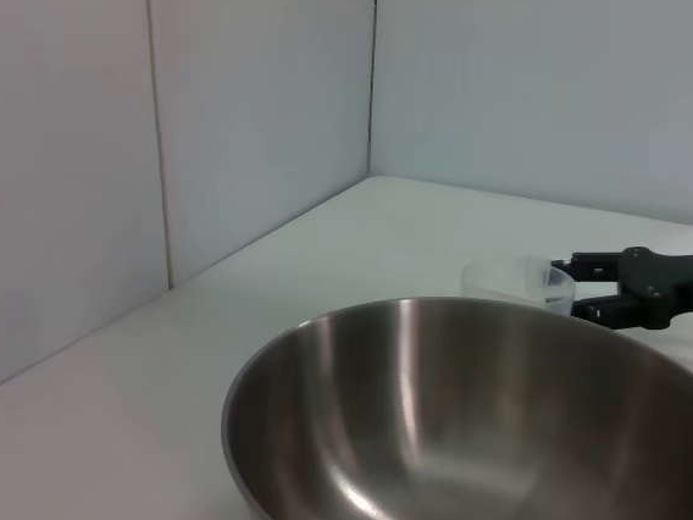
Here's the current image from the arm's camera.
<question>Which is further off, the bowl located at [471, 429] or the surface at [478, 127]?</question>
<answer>surface at [478, 127]</answer>
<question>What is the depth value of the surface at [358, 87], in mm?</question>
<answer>889</answer>
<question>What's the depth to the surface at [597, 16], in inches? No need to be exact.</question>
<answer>31</answer>
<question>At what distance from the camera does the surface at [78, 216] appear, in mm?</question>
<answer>522</answer>
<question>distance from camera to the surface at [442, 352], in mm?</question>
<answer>421</answer>
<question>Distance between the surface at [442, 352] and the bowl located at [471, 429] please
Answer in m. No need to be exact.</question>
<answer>0.05</answer>
